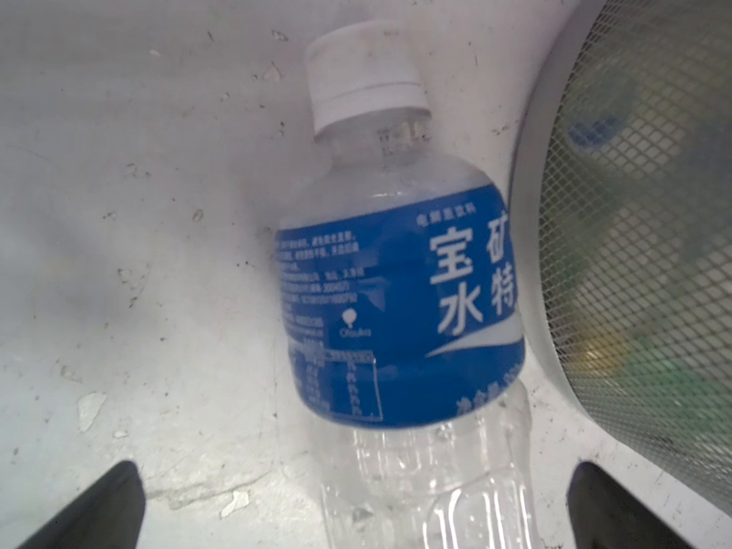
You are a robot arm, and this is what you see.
[request] How long would a straight line from the point at (559, 483) to the point at (50, 13) be?
A. 9.9 in B. 17.9 in C. 5.5 in D. 32.4 in
[reply] A
[request] How long would a straight line from the point at (685, 503) to the point at (462, 437) be?
A. 8.9 in B. 4.4 in
[reply] A
[request] How long would a straight line from the point at (557, 342) to the point at (151, 276) be?
A. 3.4 in B. 9.4 in C. 2.1 in D. 5.7 in
[reply] D
[request] Need depth of the point at (50, 13) from the camera.
A. 11.1 in B. 4.1 in C. 18.3 in D. 6.8 in
[reply] B
